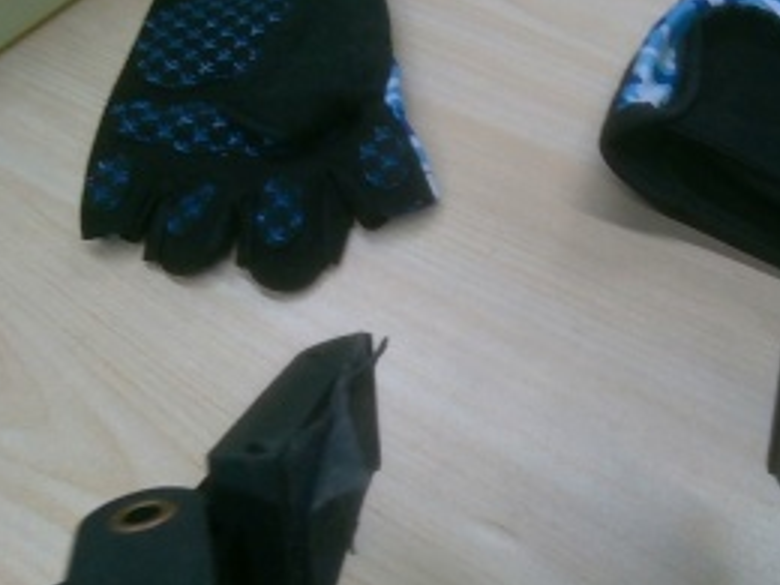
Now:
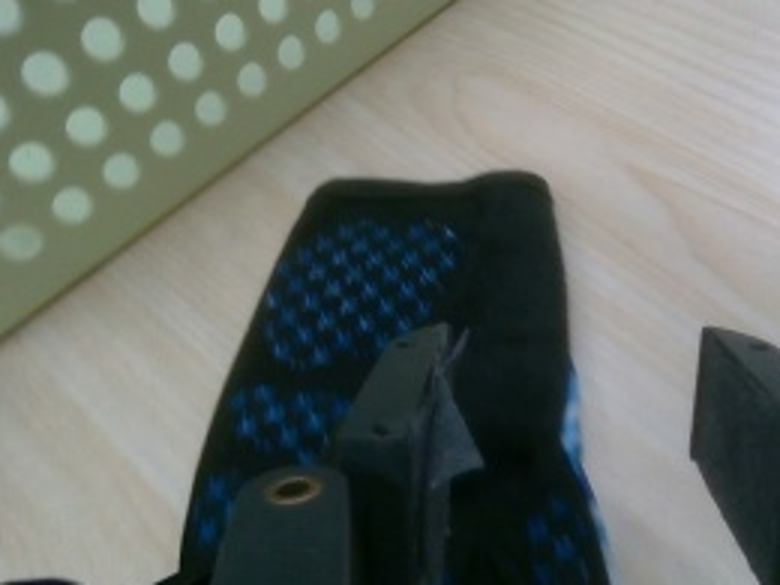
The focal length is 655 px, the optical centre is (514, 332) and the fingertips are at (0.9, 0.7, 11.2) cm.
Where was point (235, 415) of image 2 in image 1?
[116, 119]
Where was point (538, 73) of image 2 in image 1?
out of view
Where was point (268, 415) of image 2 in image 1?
[145, 118]
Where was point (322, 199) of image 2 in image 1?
out of view
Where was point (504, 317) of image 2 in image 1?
[334, 26]
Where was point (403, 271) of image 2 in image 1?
[252, 16]
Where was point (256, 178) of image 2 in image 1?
out of view
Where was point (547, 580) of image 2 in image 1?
[377, 181]
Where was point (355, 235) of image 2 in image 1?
out of view
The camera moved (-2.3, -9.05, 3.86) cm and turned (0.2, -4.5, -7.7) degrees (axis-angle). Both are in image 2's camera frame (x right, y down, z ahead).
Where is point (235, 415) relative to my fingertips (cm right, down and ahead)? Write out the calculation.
Match in image 1: (116, 119)
Lens distortion: small
Without the rotation = (116, 119) rotated by (-0.2, 4.5, 7.7) degrees = (214, 84)
Shift in y = 84 - 415 = -331 px
Pixels from centre = 84 - 332 = -248 px
Depth = (focal length * move down - pixels from centre * move ahead) / shift = (655 * (-9.05) - (-248) * 3.86) / (-331) = (-5927.75 - (-957.28)) / (-331) = -4970.47 / (-331) = 15.0 cm
Right of the camera = (x - centre x) * depth / focal length = (235 - 514) * 15.0 / 655 = -6.4 cm
Down from the camera = (y - centre y) * depth / focal length = (415 - 332) * 15.0 / 655 = 1.9 cm
From the fingertips = (right, down, depth) - fingertips = (-6.4, 1.9, 15.0) - (0.9, 0.7, 11.2) = (-7.3, 1.2, 3.8) cm
Between the fingers? no
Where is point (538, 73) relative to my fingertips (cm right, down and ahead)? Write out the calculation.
Match in image 1: out of view, so can't triangulate
Depth by eye: about 22.2 cm
Right of the camera = (x - centre x) * depth / focal length = (538 - 514) * 22.2 / 655 = 0.8 cm
Down from the camera = (y - centre y) * depth / focal length = (73 - 332) * 22.2 / 655 = -8.8 cm
From the fingertips = (right, down, depth) - fingertips = (0.8, -8.8, 22.2) - (0.9, 0.7, 11.2) = (-0.1, -9.5, 11.0) cm
Between the fingers? no
